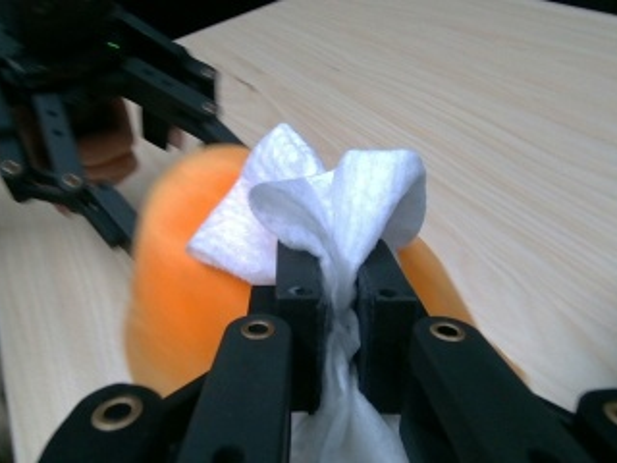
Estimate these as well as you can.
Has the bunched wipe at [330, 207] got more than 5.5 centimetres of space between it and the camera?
yes
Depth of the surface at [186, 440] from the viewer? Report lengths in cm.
Estimated at 4.7 centimetres.
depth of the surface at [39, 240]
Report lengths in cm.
29.5 centimetres from the camera.
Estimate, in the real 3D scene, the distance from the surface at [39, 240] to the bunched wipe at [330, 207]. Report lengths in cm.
Looks like 28.5 centimetres.
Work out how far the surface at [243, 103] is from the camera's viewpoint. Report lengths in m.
Approximately 0.400 metres.
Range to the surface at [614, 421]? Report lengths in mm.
Roughly 54 millimetres from the viewpoint.
